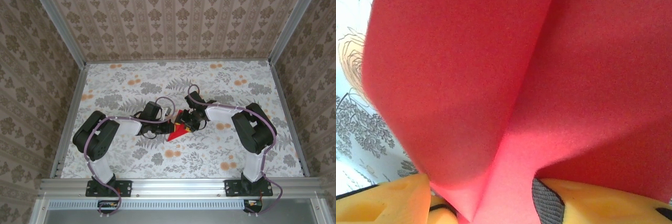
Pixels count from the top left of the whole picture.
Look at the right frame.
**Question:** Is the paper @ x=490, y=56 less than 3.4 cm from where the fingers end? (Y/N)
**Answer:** N

